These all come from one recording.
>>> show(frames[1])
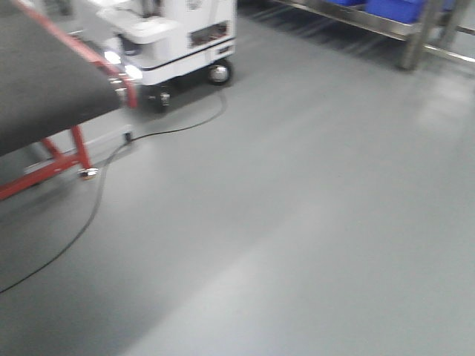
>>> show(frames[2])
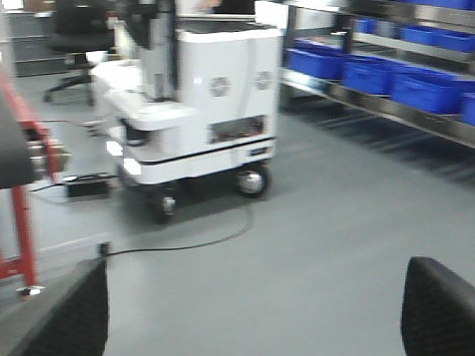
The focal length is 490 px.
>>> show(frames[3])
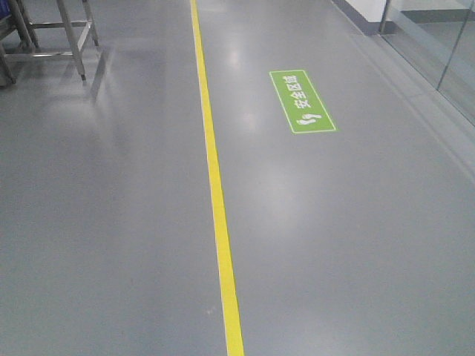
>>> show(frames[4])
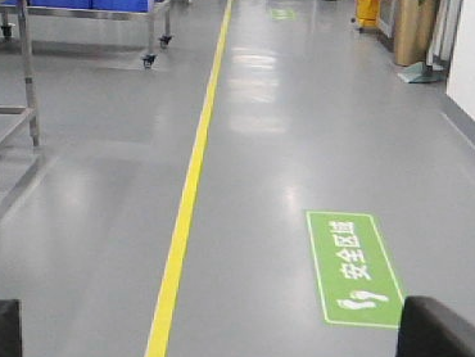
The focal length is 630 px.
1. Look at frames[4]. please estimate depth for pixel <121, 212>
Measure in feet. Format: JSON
{"value_ft": 8.3}
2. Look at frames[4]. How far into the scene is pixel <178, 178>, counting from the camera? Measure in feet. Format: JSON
{"value_ft": 9.4}
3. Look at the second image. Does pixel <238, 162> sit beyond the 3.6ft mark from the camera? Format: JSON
{"value": true}
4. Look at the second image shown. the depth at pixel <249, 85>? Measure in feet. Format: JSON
{"value_ft": 7.2}
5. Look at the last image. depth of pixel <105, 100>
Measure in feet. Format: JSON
{"value_ft": 12.9}
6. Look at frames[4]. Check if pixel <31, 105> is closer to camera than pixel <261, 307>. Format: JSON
{"value": false}
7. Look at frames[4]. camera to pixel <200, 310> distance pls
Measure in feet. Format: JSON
{"value_ft": 6.4}
